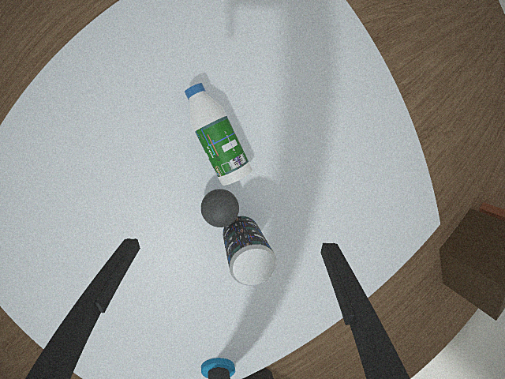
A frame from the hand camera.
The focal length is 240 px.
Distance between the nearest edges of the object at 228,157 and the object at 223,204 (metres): 0.007 m
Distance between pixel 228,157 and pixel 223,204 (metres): 0.068 m
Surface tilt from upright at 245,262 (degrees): 90°
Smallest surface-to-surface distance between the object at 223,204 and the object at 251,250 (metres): 0.005 m
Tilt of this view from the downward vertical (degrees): 17°
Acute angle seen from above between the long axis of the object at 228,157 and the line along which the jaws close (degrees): 64°
